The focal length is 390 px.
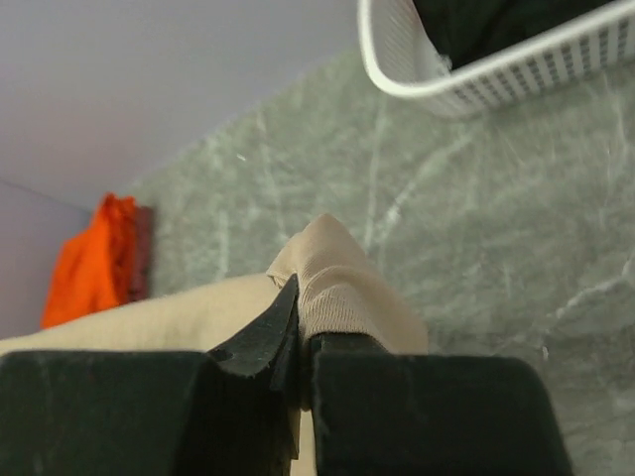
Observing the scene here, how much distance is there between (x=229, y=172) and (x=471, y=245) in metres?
0.40

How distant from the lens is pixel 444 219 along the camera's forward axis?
14.58 inches

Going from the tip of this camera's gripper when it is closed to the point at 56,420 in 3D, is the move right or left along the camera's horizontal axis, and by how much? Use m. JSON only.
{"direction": "left", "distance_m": 0.016}

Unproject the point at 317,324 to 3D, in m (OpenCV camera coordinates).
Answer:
(-0.002, 0.021, 0.094)

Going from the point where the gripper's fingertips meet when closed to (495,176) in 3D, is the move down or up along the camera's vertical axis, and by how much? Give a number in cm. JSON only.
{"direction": "up", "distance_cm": 7.3}

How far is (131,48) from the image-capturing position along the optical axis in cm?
52.2

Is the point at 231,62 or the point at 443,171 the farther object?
the point at 231,62

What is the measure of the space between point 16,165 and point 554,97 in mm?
894

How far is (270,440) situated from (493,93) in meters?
0.35

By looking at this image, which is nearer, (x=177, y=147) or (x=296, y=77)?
(x=296, y=77)

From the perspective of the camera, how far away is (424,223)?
1.252ft

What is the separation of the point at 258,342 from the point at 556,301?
0.29 meters

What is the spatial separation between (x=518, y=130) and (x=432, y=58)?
0.453ft

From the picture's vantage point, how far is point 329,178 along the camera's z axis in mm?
476

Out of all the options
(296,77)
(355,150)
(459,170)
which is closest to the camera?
(459,170)

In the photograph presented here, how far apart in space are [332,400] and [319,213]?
438 mm

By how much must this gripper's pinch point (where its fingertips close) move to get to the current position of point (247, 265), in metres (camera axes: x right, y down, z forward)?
(-0.099, 0.020, 0.370)

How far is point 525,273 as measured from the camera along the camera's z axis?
1.030ft

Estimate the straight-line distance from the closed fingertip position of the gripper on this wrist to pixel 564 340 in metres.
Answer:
0.23

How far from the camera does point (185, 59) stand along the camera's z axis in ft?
1.78

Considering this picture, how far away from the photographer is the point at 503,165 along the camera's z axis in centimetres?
35.0

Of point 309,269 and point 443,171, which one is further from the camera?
point 443,171

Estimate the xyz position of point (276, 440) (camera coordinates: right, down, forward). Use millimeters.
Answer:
(-8, 34, 65)

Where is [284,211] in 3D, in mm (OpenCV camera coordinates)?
(-54, -32, 508)

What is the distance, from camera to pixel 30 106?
607 mm

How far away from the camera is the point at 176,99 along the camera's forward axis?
0.61 m

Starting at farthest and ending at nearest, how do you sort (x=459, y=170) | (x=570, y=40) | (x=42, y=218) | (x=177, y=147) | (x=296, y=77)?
1. (x=42, y=218)
2. (x=177, y=147)
3. (x=296, y=77)
4. (x=459, y=170)
5. (x=570, y=40)
